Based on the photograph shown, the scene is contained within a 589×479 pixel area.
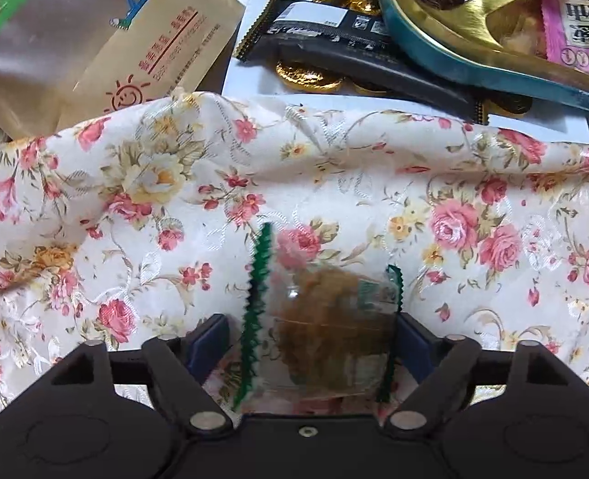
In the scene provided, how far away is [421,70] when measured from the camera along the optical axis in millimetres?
148

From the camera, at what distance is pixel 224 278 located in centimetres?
16.8

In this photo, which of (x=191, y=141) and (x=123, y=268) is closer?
(x=191, y=141)

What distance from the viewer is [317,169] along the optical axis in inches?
6.14

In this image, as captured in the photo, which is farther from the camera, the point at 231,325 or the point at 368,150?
the point at 231,325

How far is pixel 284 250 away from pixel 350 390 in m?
0.074

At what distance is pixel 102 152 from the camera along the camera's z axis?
0.419 ft

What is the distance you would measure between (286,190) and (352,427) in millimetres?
127

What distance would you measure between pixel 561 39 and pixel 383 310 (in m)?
0.191

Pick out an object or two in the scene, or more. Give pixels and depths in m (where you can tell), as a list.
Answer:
- clear green-edged snack [329, 322]
- floral cloth [466, 199]: 0.164 m

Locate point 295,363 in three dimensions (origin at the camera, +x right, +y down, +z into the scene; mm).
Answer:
(0, 52, 137)

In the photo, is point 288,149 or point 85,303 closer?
point 288,149

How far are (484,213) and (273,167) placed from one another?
0.114 meters

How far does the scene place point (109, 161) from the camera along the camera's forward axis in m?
0.132

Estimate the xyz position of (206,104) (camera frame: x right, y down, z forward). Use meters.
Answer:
(-0.038, -0.057, 0.134)

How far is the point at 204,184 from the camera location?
161 millimetres

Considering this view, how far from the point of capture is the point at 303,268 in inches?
6.09

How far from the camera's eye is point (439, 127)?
127 mm
